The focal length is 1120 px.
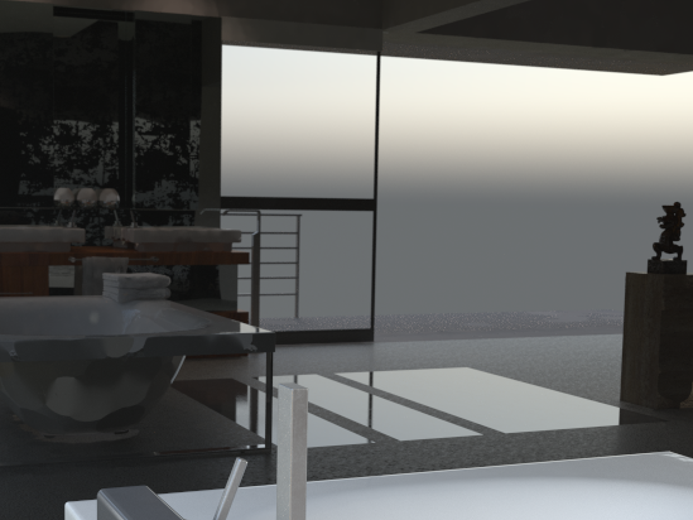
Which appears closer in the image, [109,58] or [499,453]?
[109,58]

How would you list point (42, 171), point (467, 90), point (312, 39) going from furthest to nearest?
point (467, 90)
point (312, 39)
point (42, 171)

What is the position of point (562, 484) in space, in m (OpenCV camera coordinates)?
(0.42, 0.43, 2.17)

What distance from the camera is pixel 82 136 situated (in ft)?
10.0

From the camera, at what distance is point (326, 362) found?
134 inches

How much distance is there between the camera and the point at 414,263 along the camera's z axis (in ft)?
11.6

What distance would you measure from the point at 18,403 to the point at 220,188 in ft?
2.74

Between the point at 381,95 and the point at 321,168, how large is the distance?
299 mm

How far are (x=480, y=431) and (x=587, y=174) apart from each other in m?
0.92

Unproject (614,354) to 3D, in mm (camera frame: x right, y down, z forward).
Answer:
(910, 323, 3869)

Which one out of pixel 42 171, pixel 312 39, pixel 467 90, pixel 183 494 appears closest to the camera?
pixel 183 494

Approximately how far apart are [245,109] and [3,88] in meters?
0.69

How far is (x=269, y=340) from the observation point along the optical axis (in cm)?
333

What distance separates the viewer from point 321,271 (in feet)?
11.1

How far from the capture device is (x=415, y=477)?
2166 mm

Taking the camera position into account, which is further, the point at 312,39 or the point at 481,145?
the point at 481,145

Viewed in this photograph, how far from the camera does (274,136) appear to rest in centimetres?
330

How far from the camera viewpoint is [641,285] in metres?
3.90

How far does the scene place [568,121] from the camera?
3.74 metres

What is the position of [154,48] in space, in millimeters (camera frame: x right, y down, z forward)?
(-537, -590, 3134)

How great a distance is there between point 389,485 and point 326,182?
1445mm

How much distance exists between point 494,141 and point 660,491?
1.69 metres
